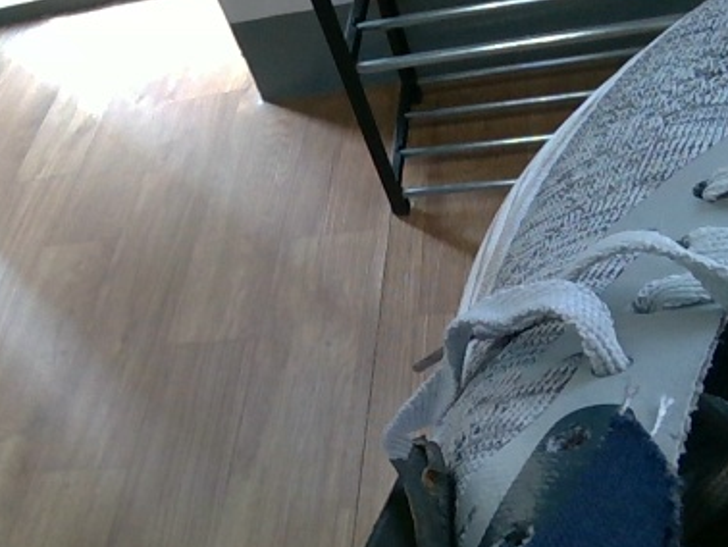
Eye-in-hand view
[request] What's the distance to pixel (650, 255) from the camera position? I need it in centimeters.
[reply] 9.6 centimetres
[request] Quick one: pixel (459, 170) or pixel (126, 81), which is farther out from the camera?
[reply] Pixel (126, 81)
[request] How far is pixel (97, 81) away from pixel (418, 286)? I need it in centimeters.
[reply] 73.6 centimetres
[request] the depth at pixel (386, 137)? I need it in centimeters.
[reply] 90.3 centimetres
